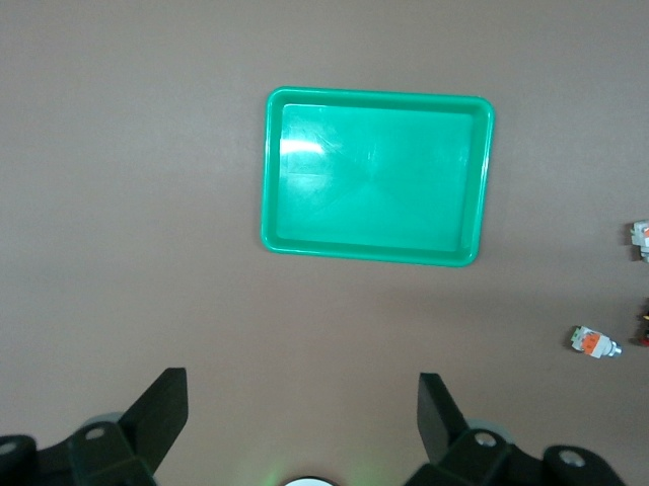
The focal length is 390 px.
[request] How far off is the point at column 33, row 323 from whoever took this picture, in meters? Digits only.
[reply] 0.701
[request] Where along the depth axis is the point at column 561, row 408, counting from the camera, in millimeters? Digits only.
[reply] 658
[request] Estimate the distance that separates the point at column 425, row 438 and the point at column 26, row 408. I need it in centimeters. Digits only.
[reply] 87.3
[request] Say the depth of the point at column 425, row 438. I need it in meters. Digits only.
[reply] 0.137
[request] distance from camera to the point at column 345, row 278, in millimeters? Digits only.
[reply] 648
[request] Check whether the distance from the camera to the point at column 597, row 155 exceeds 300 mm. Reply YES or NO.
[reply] YES
